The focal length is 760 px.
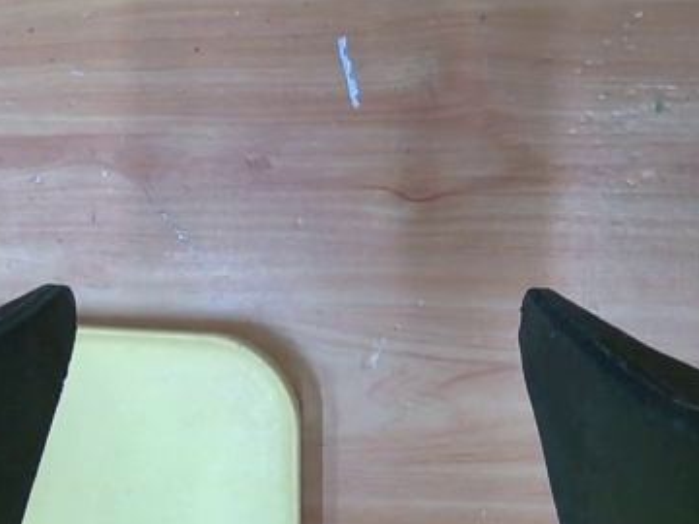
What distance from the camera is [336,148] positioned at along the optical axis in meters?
0.275

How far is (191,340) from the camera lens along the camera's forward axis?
28.9 centimetres

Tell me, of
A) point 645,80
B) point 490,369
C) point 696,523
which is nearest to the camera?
point 696,523

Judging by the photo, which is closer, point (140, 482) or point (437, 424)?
point (437, 424)

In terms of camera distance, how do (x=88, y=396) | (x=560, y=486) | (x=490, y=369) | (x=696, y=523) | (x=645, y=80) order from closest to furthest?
1. (x=696, y=523)
2. (x=560, y=486)
3. (x=645, y=80)
4. (x=490, y=369)
5. (x=88, y=396)

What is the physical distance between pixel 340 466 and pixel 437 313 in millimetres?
70

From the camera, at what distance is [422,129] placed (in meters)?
0.269

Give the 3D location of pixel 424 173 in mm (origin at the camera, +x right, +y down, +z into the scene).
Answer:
(27, -32, 271)

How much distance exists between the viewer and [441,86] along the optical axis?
10.46 inches

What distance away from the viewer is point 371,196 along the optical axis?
0.904ft

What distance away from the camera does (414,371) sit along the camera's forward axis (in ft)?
0.923

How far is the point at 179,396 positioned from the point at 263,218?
0.078 metres

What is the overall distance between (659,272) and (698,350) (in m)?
0.030

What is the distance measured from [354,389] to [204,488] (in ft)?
0.237

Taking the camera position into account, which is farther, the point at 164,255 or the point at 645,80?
the point at 164,255

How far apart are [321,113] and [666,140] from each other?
0.120 m

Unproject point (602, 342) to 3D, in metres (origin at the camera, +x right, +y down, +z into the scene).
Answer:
(0.038, 0.012, 0.114)

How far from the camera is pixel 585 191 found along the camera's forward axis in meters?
0.262

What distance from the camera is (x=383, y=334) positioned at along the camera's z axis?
0.282m

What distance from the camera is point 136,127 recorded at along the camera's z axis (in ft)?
0.942

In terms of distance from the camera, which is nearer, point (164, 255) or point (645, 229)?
point (645, 229)

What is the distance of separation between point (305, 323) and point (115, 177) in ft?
0.308

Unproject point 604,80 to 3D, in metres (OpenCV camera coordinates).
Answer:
(0.087, -0.062, 0.256)
